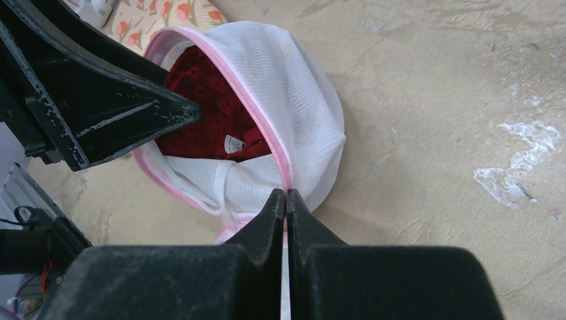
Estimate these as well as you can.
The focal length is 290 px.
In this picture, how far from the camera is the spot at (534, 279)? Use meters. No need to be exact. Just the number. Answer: 0.17
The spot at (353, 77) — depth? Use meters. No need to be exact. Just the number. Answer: 0.26
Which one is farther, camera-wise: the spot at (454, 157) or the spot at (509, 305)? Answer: spot at (454, 157)
